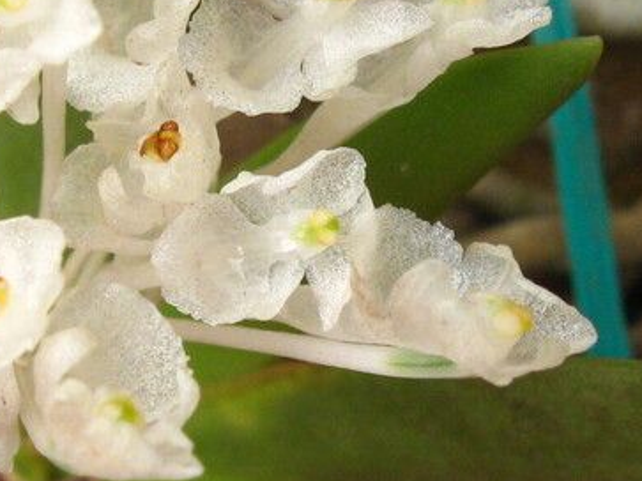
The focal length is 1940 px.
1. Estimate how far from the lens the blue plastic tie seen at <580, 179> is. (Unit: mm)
178 millimeters or so.
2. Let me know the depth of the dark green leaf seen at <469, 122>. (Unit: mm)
142 millimeters or so.
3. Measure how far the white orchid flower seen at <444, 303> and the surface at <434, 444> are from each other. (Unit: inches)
About 0.9 inches.
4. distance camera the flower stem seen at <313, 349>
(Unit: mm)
About 132 millimeters.
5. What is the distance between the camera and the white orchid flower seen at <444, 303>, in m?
About 0.123 meters.
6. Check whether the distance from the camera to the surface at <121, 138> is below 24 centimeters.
yes
